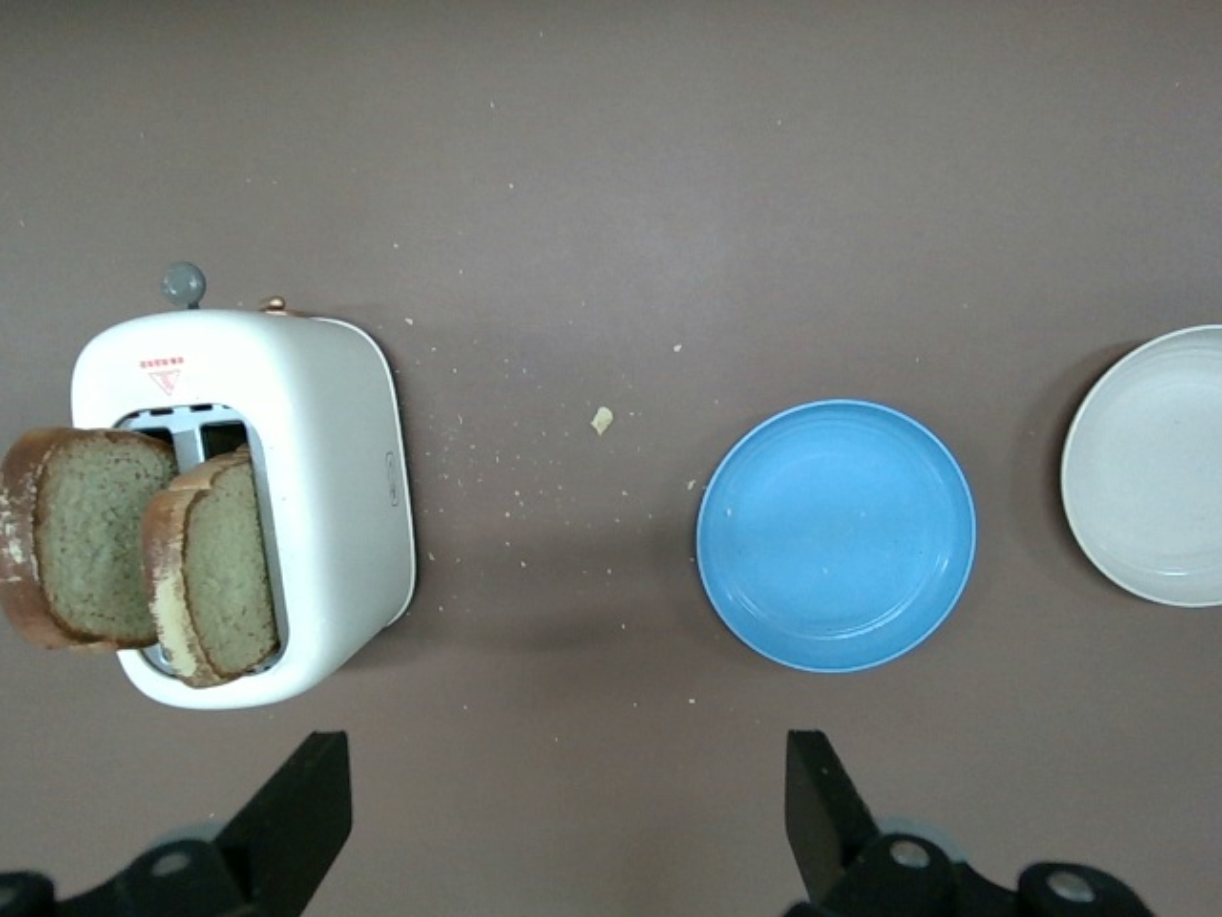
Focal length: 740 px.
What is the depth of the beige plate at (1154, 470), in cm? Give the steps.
True size ~ 17.9 cm
Opposite edges: (1140, 346), (1140, 597)
Size in the image = 597 - 346 = 251 px
Depth = focal length * true size / size in the image = 740 * 17.9 / 251 = 52.8 cm
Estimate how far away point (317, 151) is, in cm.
52.9
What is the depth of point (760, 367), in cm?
53.8
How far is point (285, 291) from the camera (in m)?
0.542
